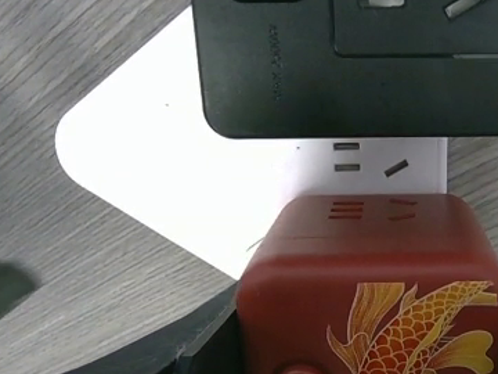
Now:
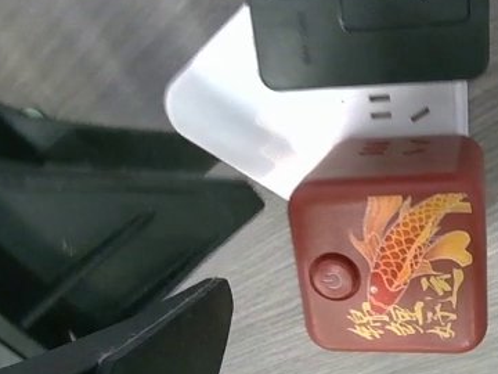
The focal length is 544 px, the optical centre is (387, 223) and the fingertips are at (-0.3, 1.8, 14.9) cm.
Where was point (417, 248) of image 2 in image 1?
[421, 353]
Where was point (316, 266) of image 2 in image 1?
out of view
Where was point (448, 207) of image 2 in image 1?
[468, 298]
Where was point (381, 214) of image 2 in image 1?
[373, 306]
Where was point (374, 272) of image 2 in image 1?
out of view
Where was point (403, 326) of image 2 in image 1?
out of view
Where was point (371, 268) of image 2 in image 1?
out of view
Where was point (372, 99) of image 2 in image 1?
[337, 146]
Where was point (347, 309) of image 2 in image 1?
out of view
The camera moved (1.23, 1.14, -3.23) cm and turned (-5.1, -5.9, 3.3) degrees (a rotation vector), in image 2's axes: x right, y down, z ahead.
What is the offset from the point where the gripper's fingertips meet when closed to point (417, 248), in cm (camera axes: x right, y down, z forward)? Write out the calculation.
In image 1: (421, 353)
Lens distortion: small
Corrected for the turn = (421, 353) rotated by (5.1, 5.9, -3.3) degrees = (483, 300)
Disparity in x = 483 - 417 = 66 px
Pixels from centre = 483 - 387 = 96 px
Depth = (focal length × move right - pixels from centre × move ahead) / disparity = (544 × 1.23 - 96 × (-3.23)) / 66 = (669.12 - (-310.08)) / 66 = 979.2 / 66 = 14.8 cm
Right of the camera = (x - centre x) × depth / focal length = (417 - 387) × 14.8 / 544 = 0.8 cm
Down from the camera = (y - centre y) × depth / focal length = (248 - 223) × 14.8 / 544 = 0.7 cm
From the fingertips = (right, down, depth) - fingertips = (0.8, 0.7, 14.8) - (-0.3, 1.8, 14.9) = (1.1, -1.1, -0.1) cm
Between the fingers? maybe
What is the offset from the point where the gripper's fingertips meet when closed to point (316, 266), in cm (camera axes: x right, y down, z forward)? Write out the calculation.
In image 1: out of view, so can't triangulate
Depth by eye ≈ 15.7 cm
Right of the camera = (x - centre x) × depth / focal length = (316 - 387) × 15.7 / 544 = -2.0 cm
Down from the camera = (y - centre y) × depth / focal length = (266 - 223) × 15.7 / 544 = 1.2 cm
From the fingertips = (right, down, depth) - fingertips = (-2.0, 1.2, 15.7) - (-0.3, 1.8, 14.9) = (-1.7, -0.6, 0.8) cm
Between the fingers? maybe
